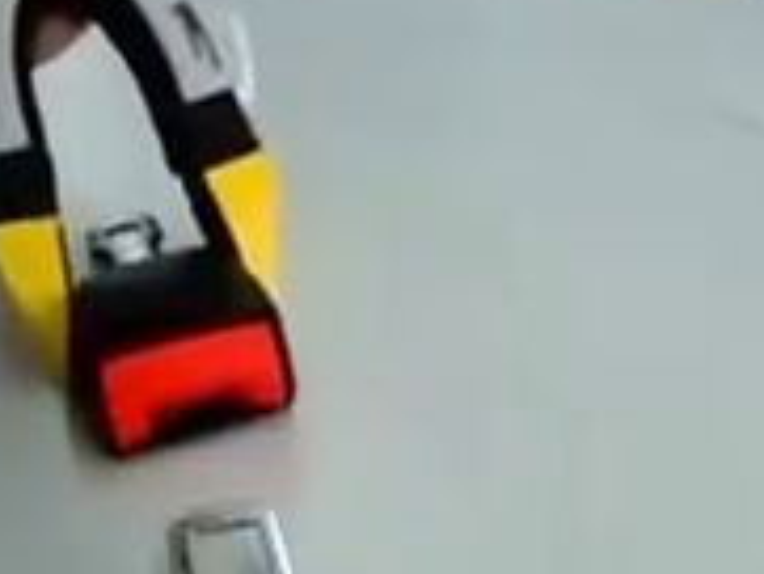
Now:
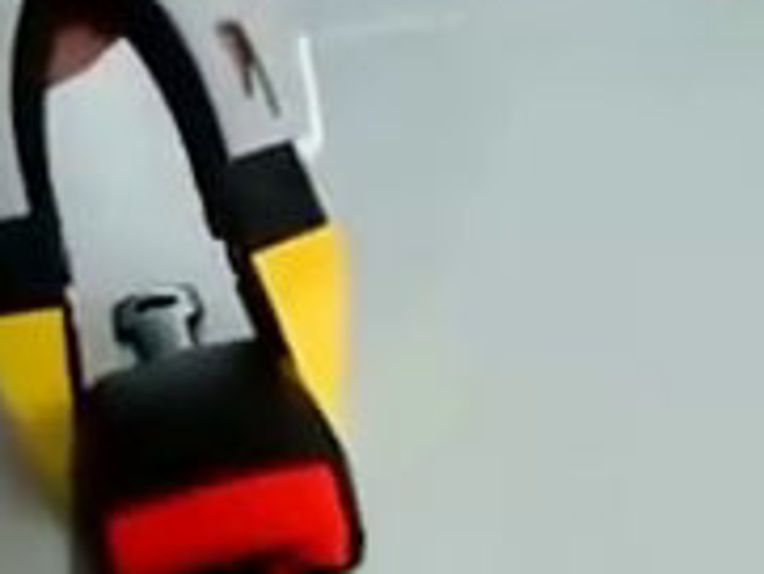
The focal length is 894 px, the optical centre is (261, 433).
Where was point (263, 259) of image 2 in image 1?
[213, 176]
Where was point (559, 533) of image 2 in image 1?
[462, 381]
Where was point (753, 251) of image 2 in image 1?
[653, 182]
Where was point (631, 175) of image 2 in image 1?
[551, 127]
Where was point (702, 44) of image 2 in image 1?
[637, 19]
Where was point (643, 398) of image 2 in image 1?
[540, 289]
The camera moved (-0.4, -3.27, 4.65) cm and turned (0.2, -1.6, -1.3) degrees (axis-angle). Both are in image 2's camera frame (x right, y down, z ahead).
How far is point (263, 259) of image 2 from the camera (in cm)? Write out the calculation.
Same point in image 1: (213, 176)
Lens distortion: too large to triangulate
Estimated depth ≈ 19.5 cm
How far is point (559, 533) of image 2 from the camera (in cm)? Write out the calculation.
Same point in image 1: (462, 381)
Lens distortion: too large to triangulate
Estimated depth ≈ 18.1 cm
